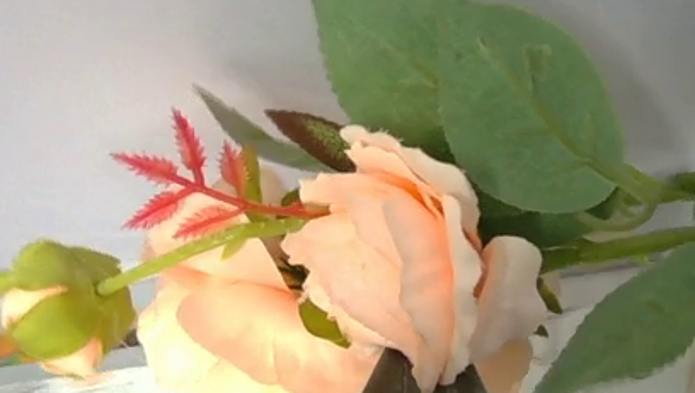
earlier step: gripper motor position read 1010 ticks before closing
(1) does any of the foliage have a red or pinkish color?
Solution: yes, there's a small reddish sprig.
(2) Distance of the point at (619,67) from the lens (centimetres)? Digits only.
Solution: 16.3
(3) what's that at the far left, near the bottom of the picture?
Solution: a closed flower bud
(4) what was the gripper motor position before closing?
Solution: 1010 ticks
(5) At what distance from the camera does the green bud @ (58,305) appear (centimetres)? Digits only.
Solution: 14.8
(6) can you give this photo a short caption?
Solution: peach roses with leaves, up close
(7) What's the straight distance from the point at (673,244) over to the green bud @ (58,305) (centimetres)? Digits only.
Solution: 14.6
